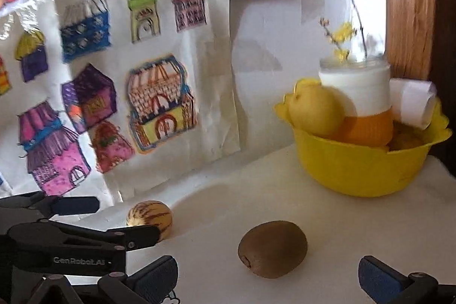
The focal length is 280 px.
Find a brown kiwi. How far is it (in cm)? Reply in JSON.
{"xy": [271, 249], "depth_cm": 24.3}
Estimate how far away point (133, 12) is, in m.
0.22
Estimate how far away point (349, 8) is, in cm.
32.7
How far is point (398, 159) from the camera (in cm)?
26.2
